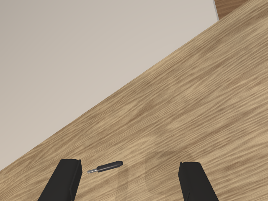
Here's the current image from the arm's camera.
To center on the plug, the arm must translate left.
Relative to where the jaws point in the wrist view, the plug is 12.1 cm down.
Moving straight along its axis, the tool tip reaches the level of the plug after 11.5 cm.
